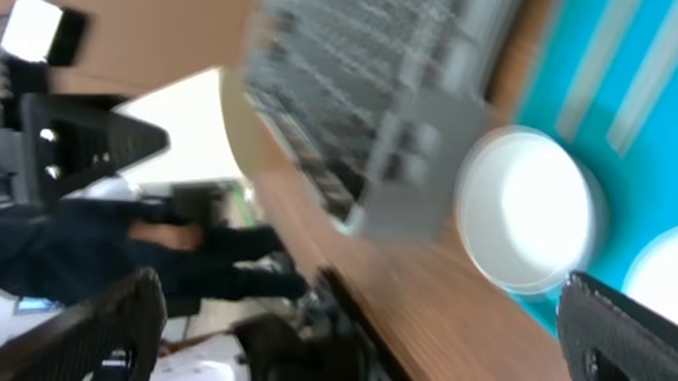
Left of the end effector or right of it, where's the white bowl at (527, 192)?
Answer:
right
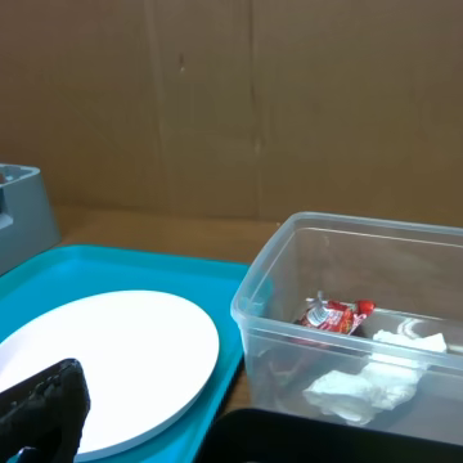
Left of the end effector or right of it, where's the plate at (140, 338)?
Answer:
left
